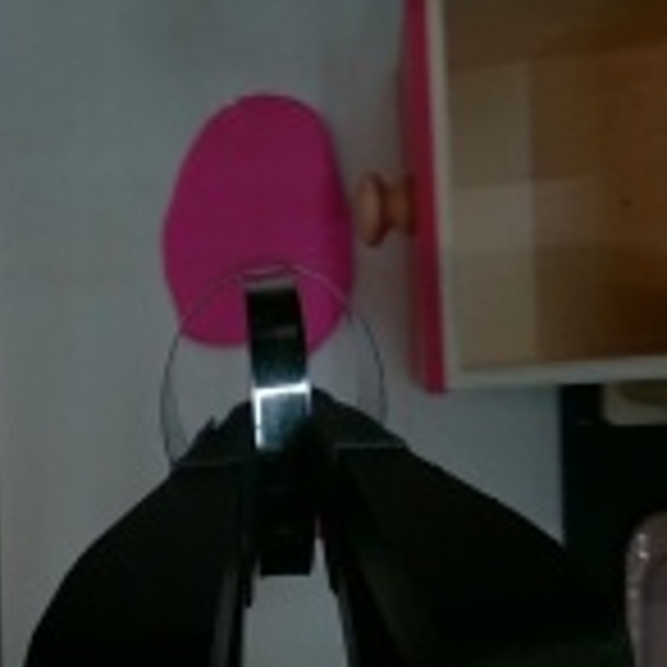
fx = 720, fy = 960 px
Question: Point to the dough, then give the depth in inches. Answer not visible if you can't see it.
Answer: (x=258, y=212), 13 inches

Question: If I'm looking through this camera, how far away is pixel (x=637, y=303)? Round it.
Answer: 13 inches

